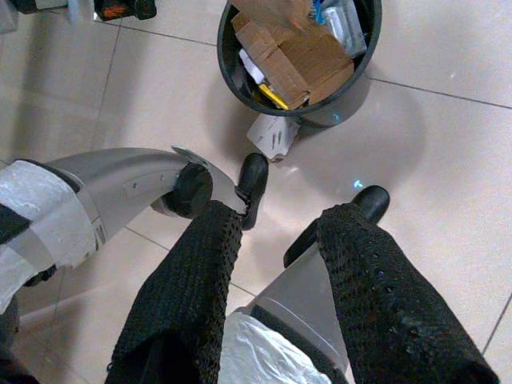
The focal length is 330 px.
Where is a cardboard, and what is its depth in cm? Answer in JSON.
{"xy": [306, 64], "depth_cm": 52.0}
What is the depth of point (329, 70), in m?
0.506
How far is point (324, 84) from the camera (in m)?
0.519
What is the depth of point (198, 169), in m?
0.428
